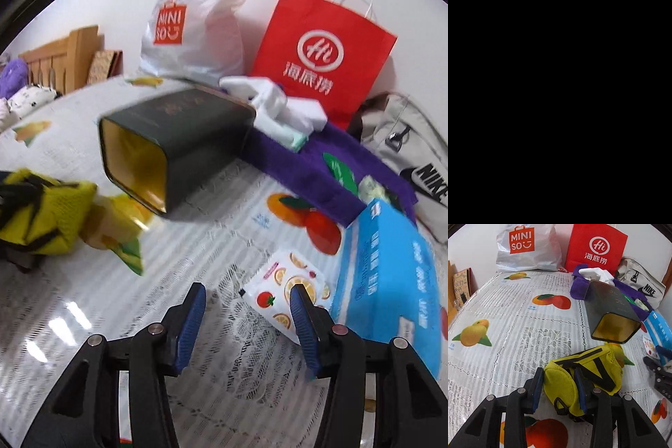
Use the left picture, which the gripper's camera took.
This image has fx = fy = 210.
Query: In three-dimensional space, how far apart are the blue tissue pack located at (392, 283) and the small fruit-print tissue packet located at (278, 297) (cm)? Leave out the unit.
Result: 7.7
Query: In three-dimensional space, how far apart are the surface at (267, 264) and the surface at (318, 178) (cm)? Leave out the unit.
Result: 10.2
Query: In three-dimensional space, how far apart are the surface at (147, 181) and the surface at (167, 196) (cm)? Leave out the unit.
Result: 1.9
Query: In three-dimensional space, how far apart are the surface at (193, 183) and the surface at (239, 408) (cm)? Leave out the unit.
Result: 15.8
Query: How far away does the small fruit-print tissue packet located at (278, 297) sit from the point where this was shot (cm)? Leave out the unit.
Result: 13.4
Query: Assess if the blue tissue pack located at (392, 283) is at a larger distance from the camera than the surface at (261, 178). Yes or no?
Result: No.
